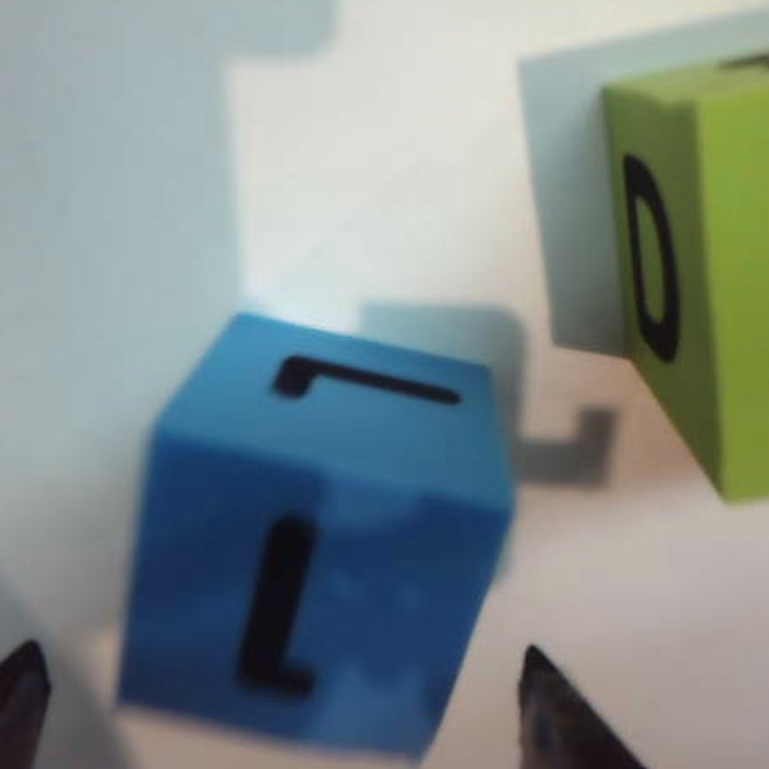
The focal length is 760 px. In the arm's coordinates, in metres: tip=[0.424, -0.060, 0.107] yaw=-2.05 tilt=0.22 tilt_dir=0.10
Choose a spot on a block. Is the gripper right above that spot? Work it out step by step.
Block: at (329, 500)
Spot straight below the gripper: (305, 589)
Offset right in the image ≈ 0.004 m
Offset up in the image ≈ 0.014 m
Image right, in the arm's axes = (cos(yaw), sin(yaw)) = (cos(-2.05), sin(-2.05)) = (-0.461, -0.887)
Image up, in the arm's axes = (-sin(yaw), cos(yaw)) = (0.887, -0.461)
Move = offset right × image right + offset up × image up = 0.004 × (-0.461, -0.887) + 0.014 × (0.887, -0.461) = (0.011, -0.010) m
Goal = tip + move = (0.424, -0.060) + (0.011, -0.010) = (0.435, -0.070) m
Length of the move = √(0.011² + (-0.010)²) = 0.015 m
Lined up (within 0.02 m)? 0.015 < 0.02, so yes
